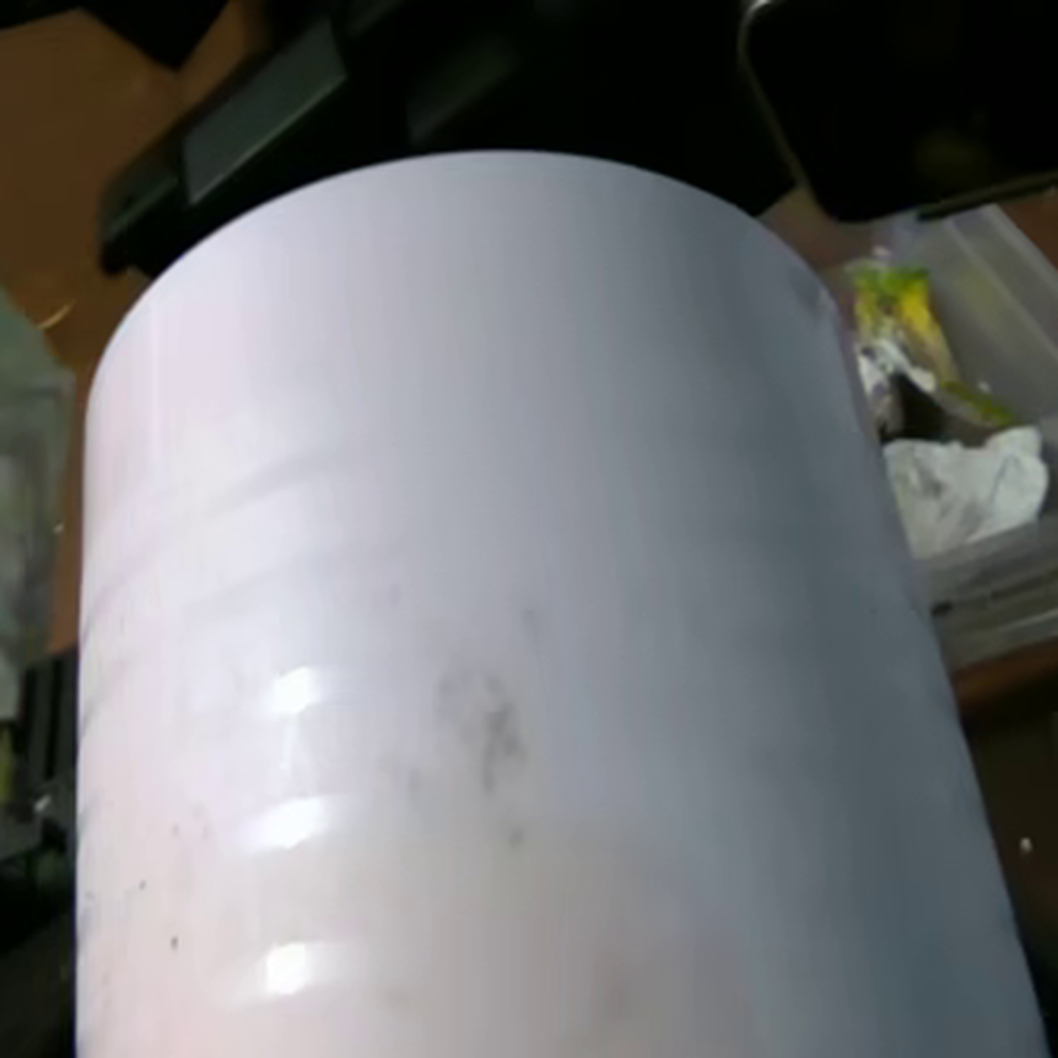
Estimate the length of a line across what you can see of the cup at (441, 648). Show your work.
Actual size ≈ 7.4 cm
Opposite edges: (84, 648), (935, 648)
Size in pixels = 935 − 84 = 851 px
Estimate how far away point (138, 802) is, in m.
0.077
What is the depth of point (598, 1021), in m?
0.062
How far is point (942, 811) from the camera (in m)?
0.078
